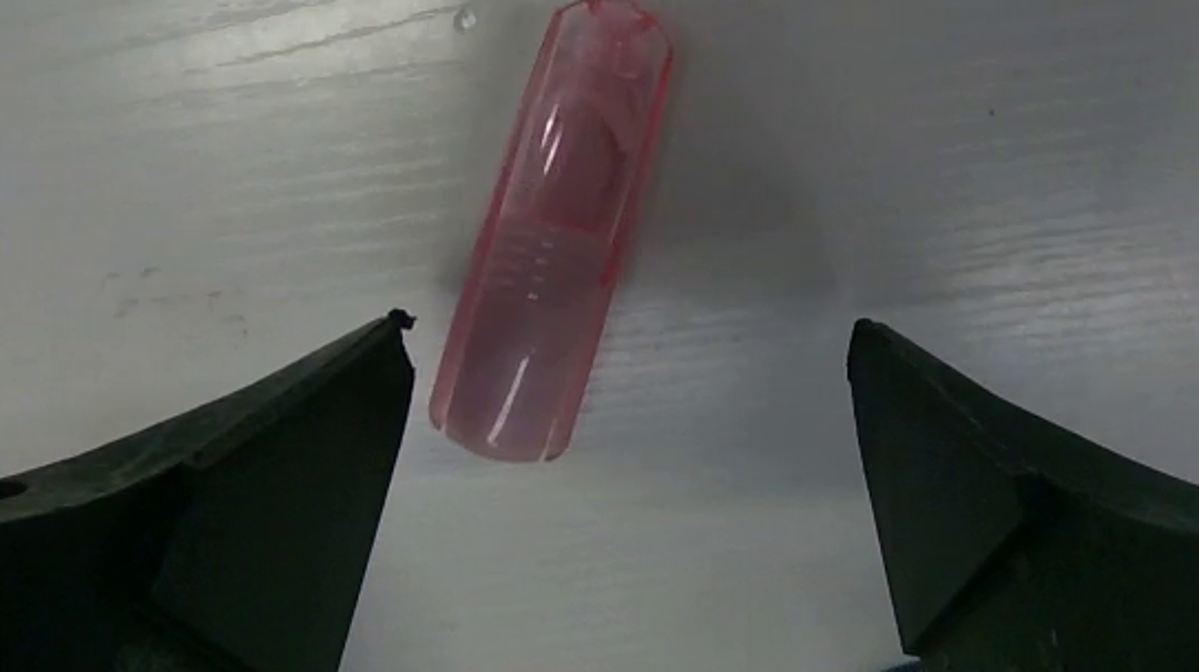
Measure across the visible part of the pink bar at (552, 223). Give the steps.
Physical span ≈ 2.5 cm
Endpoints: (490, 203), (629, 248)
Span in the image = √((629 − 490)² + (248 − 203)²) = 146 px
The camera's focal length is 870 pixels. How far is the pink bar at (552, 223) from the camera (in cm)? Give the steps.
Depth = focal length × physical span ÷ span in the image = 870 × 2.5 ÷ 146 = 14.9 cm
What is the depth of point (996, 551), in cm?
8.5
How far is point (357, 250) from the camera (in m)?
0.16
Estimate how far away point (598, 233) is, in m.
0.15
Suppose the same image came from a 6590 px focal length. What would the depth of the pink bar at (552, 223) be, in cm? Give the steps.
Depth = focal length × physical span ÷ span in the image = 6590 × 2.5 ÷ 146 = 112.8 cm
